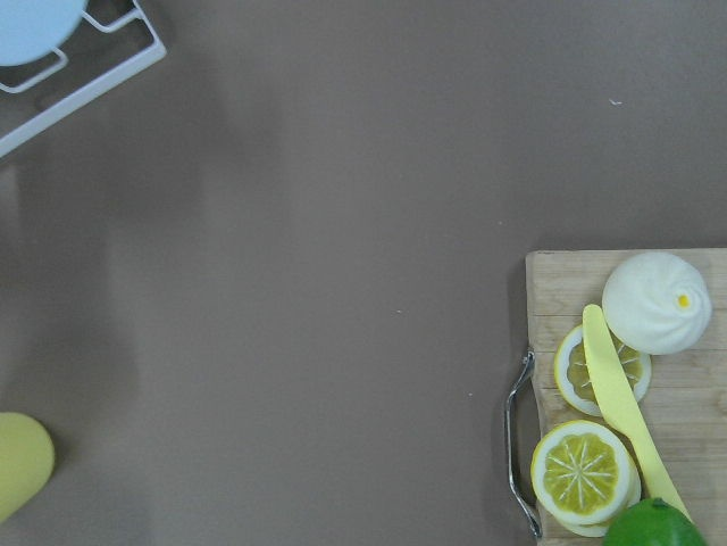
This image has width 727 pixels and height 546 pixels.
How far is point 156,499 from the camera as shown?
34.7 cm

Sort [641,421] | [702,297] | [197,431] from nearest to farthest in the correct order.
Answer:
[702,297] < [641,421] < [197,431]

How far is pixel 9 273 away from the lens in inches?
14.21

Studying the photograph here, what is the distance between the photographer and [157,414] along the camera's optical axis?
0.351 meters

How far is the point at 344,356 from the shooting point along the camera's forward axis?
1.150ft

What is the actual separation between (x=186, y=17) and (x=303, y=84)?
0.317 feet

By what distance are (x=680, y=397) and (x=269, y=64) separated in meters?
0.346

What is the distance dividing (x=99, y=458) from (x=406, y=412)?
0.676 feet

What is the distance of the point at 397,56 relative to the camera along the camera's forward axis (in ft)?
1.192

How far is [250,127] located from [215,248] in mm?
86

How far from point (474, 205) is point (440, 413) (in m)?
0.140

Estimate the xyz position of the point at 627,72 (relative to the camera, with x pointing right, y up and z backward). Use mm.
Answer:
(179, 138, -358)

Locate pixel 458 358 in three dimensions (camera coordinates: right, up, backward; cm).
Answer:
(6.2, -5.4, -34.8)

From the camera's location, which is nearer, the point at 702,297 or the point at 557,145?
the point at 702,297

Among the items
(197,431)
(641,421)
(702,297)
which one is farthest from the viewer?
(197,431)

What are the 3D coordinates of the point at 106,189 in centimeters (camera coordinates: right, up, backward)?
(-17.7, 6.0, -36.3)

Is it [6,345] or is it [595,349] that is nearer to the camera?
[595,349]

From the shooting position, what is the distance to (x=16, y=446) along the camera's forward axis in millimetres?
311

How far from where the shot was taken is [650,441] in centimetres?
31.8

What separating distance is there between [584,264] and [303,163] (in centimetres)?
19.5

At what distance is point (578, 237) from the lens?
35.2cm

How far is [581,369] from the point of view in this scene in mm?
327

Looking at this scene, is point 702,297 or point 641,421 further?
point 641,421
